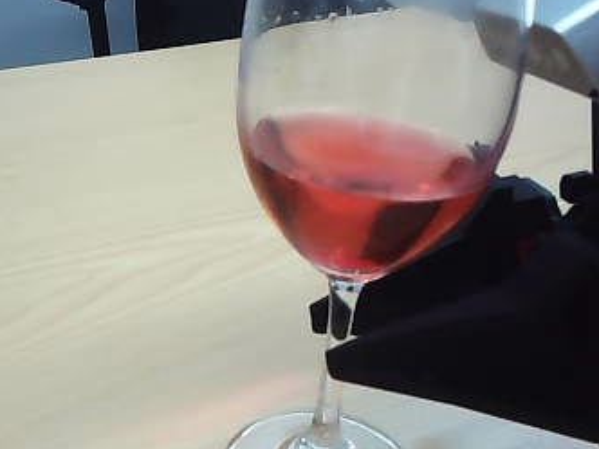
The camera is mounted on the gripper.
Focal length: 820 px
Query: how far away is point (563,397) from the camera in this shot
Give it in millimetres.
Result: 247 millimetres
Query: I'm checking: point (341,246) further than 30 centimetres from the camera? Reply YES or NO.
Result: NO
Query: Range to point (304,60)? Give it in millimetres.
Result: 200 millimetres
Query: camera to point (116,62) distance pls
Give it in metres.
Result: 0.793 metres
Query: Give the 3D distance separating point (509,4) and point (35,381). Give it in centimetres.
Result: 25.4 centimetres
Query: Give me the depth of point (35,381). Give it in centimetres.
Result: 35.1 centimetres
